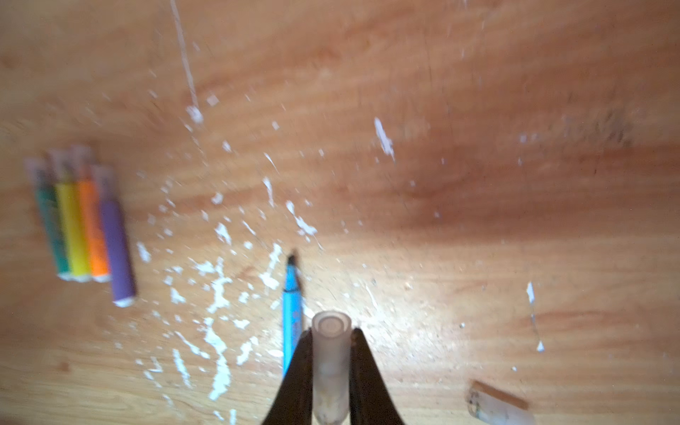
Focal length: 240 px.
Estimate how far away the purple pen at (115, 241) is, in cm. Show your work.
Actual size ≈ 13.6 cm
Edges: (103, 166), (126, 306)
Size in pixels = √((126 - 103)² + (306 - 166)²) = 142 px
Depth = focal length · actual size / size in pixels = 240 · 13.6 / 142 = 23.0 cm
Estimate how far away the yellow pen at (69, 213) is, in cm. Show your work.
Actual size ≈ 13.9 cm
Edges: (58, 149), (82, 281)
Size in pixels = √((82 - 58)² + (281 - 149)²) = 134 px
Depth = focal length · actual size / size in pixels = 240 · 13.9 / 134 = 24.9 cm
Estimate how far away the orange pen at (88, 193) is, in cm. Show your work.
Actual size ≈ 13.7 cm
Edges: (82, 145), (100, 281)
Size in pixels = √((100 - 82)² + (281 - 145)²) = 137 px
Depth = focal length · actual size / size in pixels = 240 · 13.7 / 137 = 24.0 cm
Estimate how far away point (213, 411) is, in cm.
22.1
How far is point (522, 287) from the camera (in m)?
0.159
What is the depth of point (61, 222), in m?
0.261
